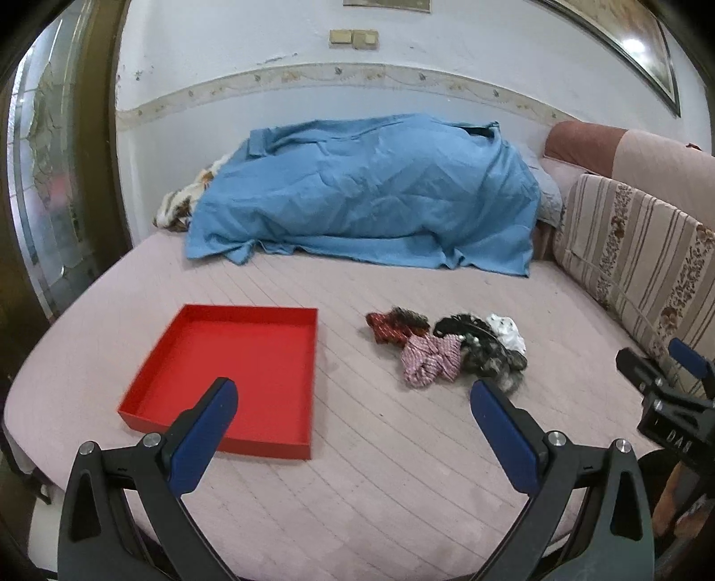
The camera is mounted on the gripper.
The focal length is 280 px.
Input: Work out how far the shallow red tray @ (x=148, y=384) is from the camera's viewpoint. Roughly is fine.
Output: 28 cm
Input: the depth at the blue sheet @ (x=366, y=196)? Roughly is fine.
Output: 63 cm
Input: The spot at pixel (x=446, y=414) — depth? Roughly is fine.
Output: 30 cm
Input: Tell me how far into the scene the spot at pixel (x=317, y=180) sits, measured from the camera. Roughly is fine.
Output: 66 cm
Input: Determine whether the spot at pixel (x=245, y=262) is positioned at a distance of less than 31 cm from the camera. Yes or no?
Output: no
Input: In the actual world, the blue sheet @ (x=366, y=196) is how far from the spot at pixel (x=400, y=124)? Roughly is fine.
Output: 33 cm
